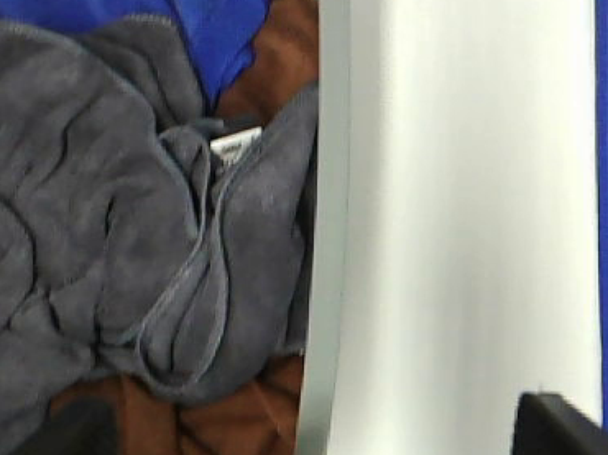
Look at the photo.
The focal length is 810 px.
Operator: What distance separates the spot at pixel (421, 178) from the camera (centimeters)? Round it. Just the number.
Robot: 43
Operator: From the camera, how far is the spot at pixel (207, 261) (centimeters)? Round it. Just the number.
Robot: 36
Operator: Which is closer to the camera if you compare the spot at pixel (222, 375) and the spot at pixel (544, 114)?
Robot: spot at pixel (222, 375)
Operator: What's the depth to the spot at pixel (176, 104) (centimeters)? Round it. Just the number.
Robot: 40
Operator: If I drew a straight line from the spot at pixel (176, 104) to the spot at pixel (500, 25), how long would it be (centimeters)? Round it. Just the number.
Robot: 18
